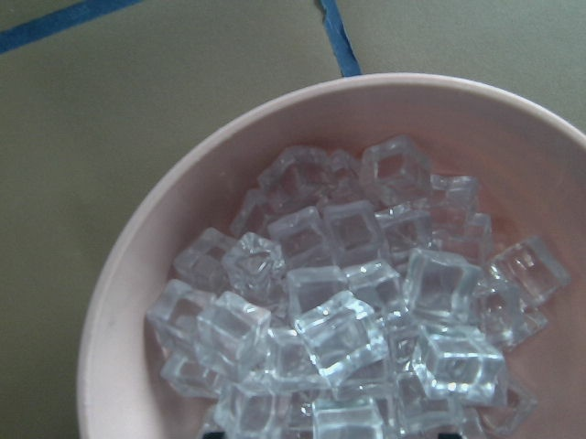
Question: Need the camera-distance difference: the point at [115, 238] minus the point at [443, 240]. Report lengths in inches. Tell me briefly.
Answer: 1.6 inches behind.

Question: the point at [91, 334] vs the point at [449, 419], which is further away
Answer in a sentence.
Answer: That would be the point at [449, 419].

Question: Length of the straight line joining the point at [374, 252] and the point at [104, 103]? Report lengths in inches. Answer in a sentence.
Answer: It's about 6.2 inches.

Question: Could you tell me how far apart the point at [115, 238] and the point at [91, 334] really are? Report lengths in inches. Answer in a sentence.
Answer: They're about 4.1 inches apart.

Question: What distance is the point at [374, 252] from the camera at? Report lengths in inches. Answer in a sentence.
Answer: That's 6.9 inches.

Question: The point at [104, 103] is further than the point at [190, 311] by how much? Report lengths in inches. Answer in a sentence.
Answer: The point at [104, 103] is 2.0 inches farther back.

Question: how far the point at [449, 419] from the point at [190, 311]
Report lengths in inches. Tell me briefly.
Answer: About 4.6 inches apart.

